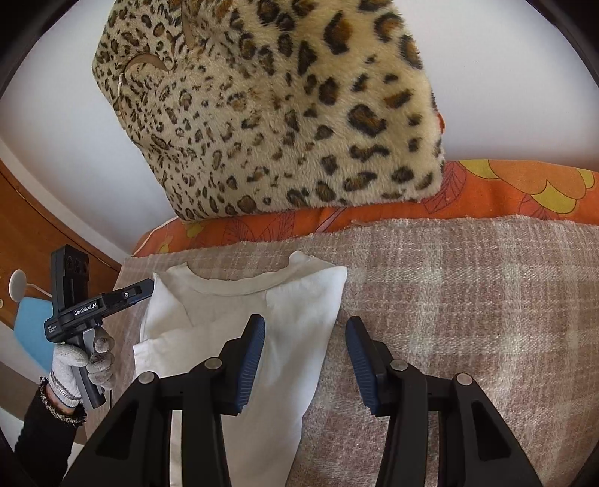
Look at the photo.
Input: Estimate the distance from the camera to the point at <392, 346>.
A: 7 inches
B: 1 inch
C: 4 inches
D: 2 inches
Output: C: 4 inches
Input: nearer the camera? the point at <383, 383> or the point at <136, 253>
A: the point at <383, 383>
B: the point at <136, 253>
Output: A: the point at <383, 383>
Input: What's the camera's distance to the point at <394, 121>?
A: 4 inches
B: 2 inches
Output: A: 4 inches
